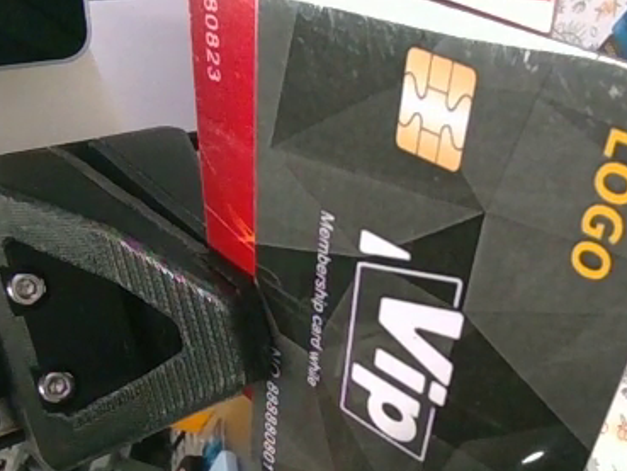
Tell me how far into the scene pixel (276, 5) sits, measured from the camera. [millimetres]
The camera is 86 millimetres from pixel (276, 5).
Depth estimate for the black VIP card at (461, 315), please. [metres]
Roughly 0.077 metres.
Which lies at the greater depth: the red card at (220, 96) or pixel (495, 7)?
The red card at (220, 96) lies farther out.
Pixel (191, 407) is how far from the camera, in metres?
It's about 0.125 metres away.
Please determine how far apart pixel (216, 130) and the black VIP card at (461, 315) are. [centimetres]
They're about 4.5 centimetres apart.
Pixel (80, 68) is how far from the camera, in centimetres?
Looks like 18.6 centimetres.
